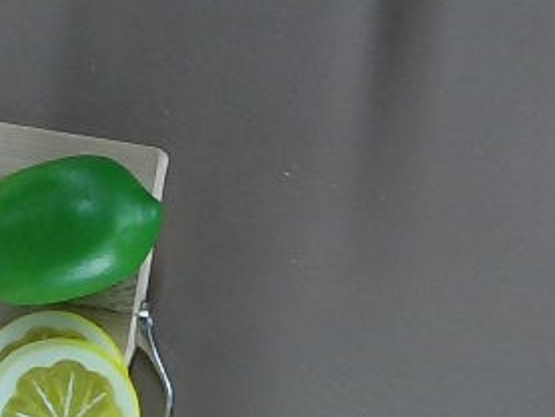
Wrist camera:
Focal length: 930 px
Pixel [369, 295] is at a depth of 37 cm.
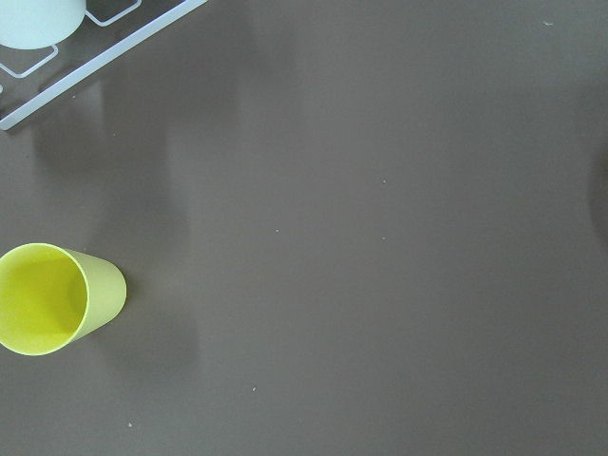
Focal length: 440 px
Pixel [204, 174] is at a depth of 38 cm.
